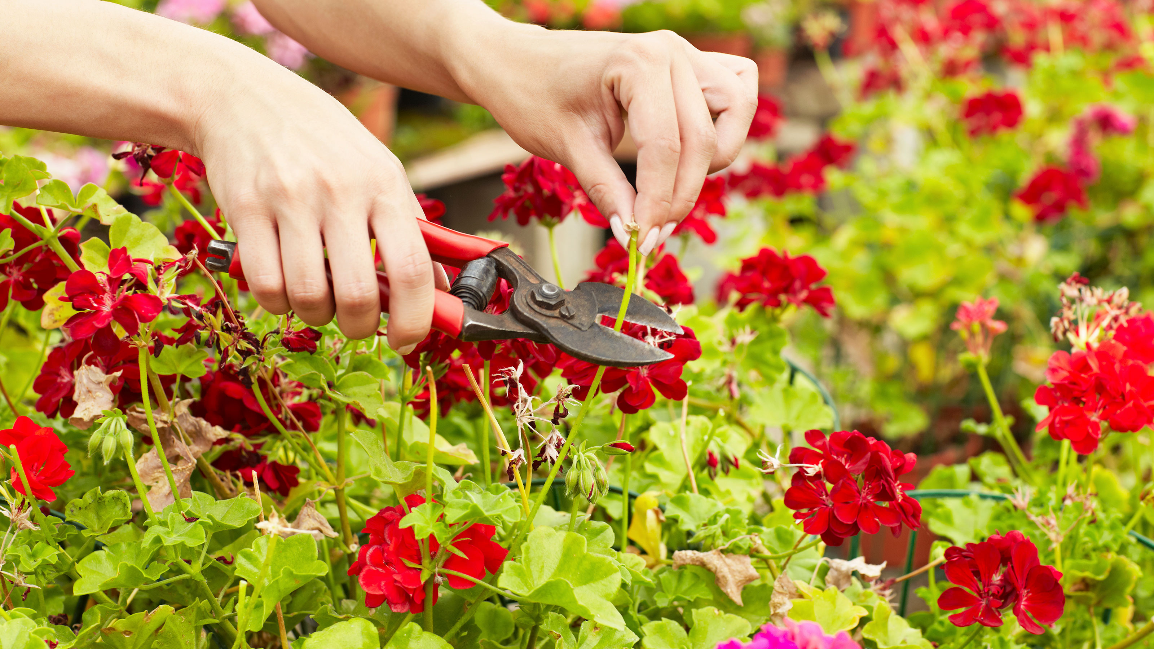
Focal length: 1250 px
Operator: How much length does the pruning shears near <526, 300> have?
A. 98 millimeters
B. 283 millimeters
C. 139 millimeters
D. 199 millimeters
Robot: D. 199 millimeters
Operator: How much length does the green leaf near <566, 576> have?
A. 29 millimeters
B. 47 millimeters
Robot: B. 47 millimeters
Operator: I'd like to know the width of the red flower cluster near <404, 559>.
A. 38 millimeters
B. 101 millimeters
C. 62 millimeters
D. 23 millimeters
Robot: C. 62 millimeters
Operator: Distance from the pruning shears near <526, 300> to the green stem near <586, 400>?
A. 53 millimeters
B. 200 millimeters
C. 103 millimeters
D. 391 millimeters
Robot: A. 53 millimeters
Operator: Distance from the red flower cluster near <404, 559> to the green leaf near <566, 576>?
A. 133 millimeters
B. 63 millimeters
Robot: B. 63 millimeters
